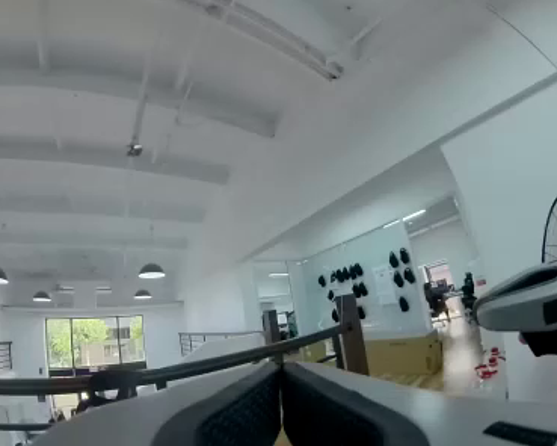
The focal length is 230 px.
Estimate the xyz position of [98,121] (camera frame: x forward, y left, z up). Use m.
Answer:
(2.389, 2.259, 1.353)

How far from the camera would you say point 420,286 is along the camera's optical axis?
308.9 centimetres

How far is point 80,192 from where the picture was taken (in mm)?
3443

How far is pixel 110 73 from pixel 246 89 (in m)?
1.499

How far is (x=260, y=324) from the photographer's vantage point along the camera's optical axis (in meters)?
3.893

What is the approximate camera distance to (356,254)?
4.049 m

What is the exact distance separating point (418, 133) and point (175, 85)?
95.44 inches

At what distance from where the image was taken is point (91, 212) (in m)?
3.752

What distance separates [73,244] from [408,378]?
22.995 feet

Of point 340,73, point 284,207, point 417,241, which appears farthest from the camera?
point 417,241

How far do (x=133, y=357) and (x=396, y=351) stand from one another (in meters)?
6.265

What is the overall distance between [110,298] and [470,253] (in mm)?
9671

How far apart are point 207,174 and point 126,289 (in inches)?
161.69

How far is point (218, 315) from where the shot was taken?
14.804ft

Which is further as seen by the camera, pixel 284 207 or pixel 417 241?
pixel 417 241

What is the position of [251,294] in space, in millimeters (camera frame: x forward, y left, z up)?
(4060, 506, -1311)

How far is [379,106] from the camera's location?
1.838m

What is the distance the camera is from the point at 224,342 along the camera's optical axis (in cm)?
256.5

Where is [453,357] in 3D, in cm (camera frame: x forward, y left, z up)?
(252.1, -261.6, -190.9)

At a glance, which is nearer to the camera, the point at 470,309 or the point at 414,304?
the point at 414,304

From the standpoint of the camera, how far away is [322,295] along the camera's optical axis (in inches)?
179.04

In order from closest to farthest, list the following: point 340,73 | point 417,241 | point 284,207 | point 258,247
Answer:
point 340,73, point 284,207, point 258,247, point 417,241

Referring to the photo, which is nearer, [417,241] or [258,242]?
[258,242]
